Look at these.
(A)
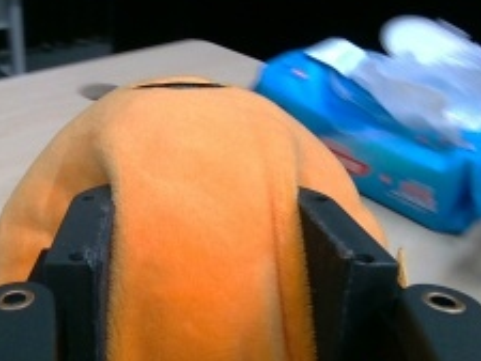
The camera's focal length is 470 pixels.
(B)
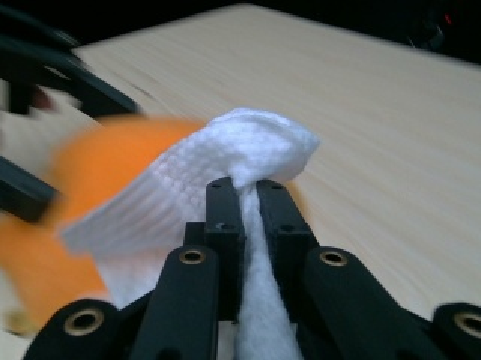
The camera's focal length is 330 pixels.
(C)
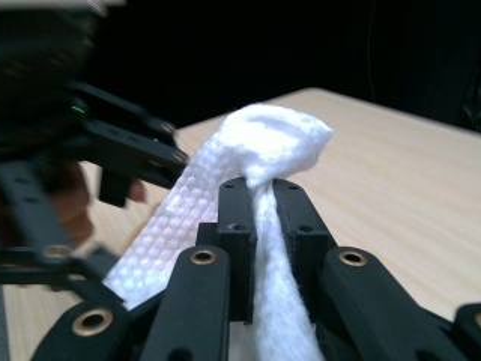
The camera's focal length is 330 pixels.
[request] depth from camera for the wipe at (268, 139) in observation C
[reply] ~11.5 centimeters
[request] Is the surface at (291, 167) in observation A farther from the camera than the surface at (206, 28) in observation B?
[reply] no
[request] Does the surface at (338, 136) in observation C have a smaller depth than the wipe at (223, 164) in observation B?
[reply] no
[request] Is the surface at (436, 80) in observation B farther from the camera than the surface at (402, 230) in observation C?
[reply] yes
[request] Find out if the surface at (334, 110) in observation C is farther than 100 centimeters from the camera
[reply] no
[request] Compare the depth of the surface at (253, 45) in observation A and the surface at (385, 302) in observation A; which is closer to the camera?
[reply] the surface at (385, 302) in observation A
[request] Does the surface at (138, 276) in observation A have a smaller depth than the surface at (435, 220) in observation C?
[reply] yes
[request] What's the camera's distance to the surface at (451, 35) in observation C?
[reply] ~143.8 centimeters
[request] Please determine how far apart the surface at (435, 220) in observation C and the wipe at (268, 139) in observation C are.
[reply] ~29.1 centimeters
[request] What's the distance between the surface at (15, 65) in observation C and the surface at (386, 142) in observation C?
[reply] ~46.6 centimeters
